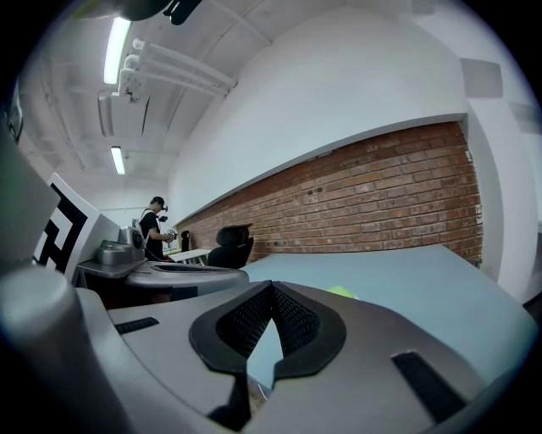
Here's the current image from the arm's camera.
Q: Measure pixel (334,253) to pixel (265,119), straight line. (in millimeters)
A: It comes to 1135 millimeters.
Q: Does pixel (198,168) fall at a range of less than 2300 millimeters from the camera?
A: Yes
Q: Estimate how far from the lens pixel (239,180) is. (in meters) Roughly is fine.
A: The depth is 1.13 meters.
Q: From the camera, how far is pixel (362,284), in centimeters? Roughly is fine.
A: Roughly 37 centimeters from the viewpoint.
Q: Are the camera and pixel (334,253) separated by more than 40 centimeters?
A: Yes
